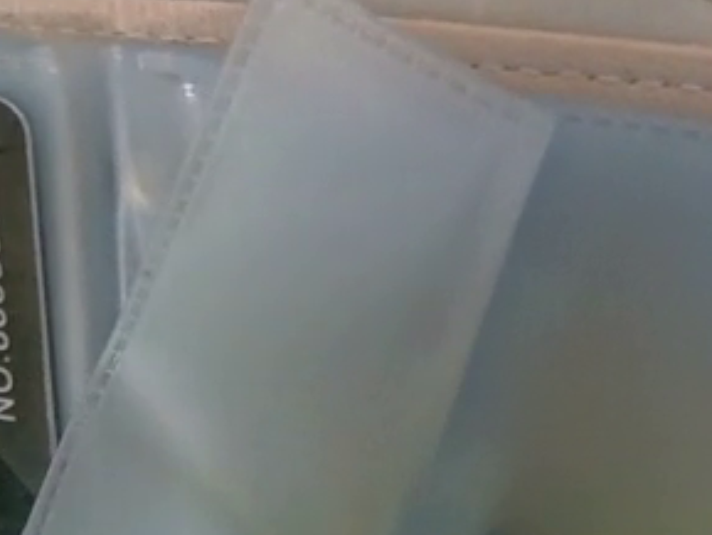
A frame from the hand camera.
Query: Can you tell how far the point at (555, 260) is from the camera? Tell me briefly.
Result: Roughly 8.1 cm.
Query: What's the depth of the point at (565, 321) in this frame? Answer in a sentence.
Result: The depth is 8.3 cm.
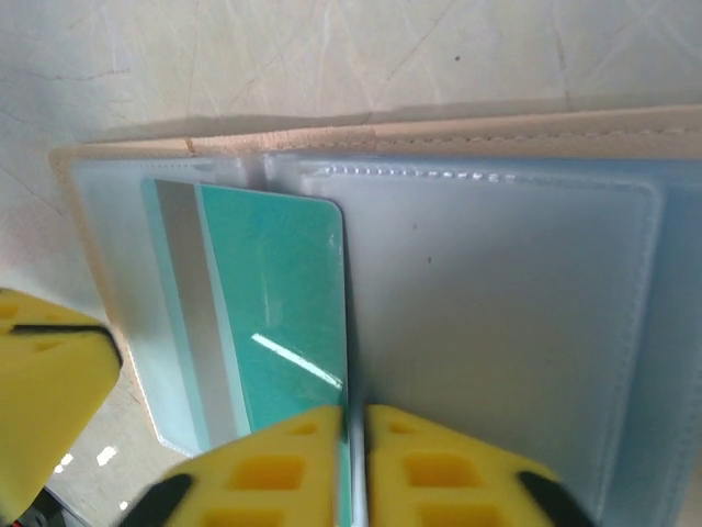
Query: Can you tell how far the point at (381, 397) is from the camera? Tell me briefly.
Result: Roughly 9.4 cm.
Query: What's the depth of the point at (40, 123) in this frame? Answer in a sentence.
Result: The depth is 12.5 cm.
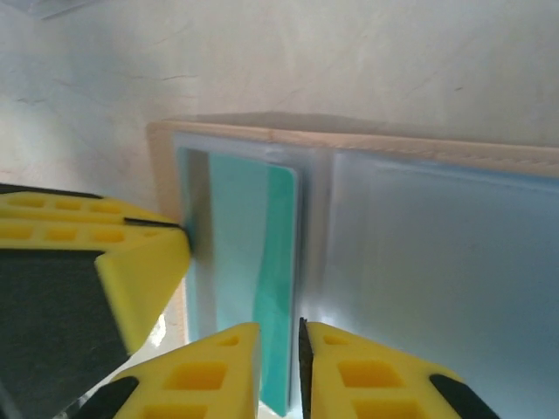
Query: Can you tell how far the point at (283, 346) is from the camera? Tell me briefly.
Result: Roughly 11.8 cm.
Query: What's the depth of the point at (342, 357) in this frame? Answer in a sentence.
Result: The depth is 7.0 cm.
